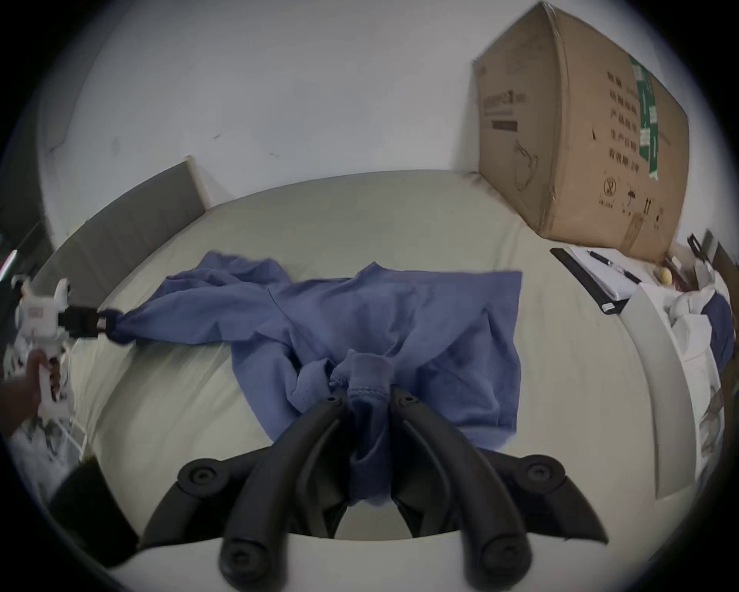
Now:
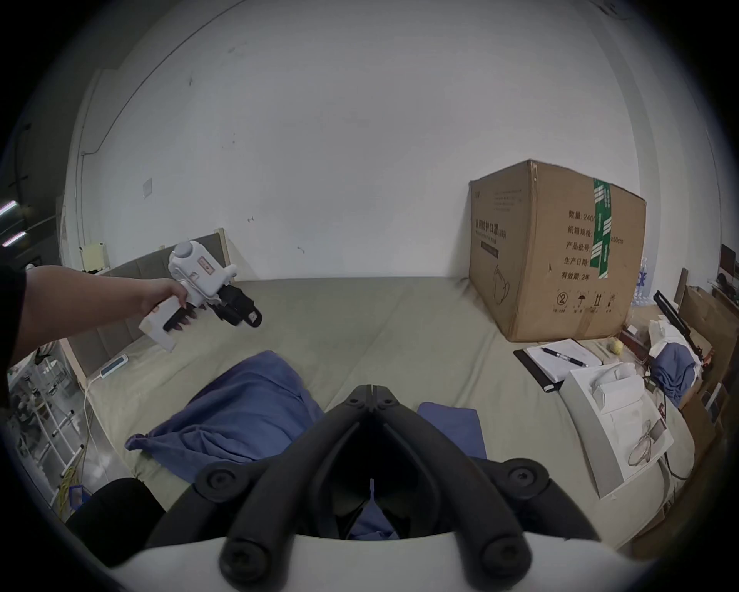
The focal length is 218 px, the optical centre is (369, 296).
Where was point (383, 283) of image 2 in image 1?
[371, 177]
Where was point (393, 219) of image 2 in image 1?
[380, 104]
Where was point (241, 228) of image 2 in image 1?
[210, 149]
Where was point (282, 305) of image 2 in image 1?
[248, 214]
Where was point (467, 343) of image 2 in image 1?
[482, 232]
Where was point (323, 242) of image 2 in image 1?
[298, 142]
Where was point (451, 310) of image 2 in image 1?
[458, 197]
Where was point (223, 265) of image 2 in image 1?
[196, 193]
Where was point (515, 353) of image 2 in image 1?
[553, 252]
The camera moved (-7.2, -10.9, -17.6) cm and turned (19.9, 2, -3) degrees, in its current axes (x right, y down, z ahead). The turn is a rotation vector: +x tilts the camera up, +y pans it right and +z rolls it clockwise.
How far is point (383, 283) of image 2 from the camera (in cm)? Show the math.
Same point in image 1: (371, 177)
Lens distortion: too large to triangulate
Estimated depth ≈ 105.3 cm
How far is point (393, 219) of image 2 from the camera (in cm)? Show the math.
Same point in image 1: (380, 104)
Lens distortion: too large to triangulate
Estimated depth ≈ 105.4 cm
